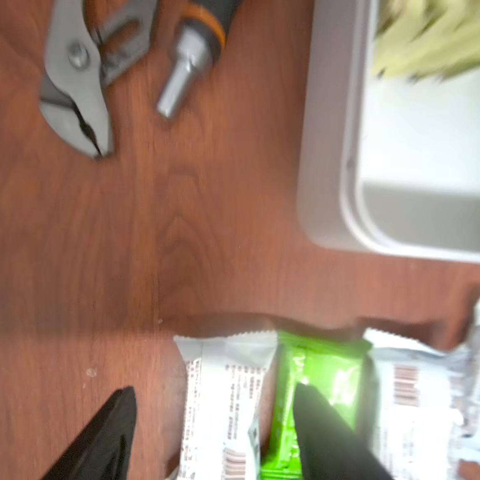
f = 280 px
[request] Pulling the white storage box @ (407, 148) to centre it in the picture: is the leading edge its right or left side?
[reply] Left.
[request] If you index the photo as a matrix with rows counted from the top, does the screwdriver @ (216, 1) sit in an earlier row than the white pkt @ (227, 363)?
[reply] Yes.
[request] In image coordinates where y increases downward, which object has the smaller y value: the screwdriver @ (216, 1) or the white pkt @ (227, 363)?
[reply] The screwdriver.
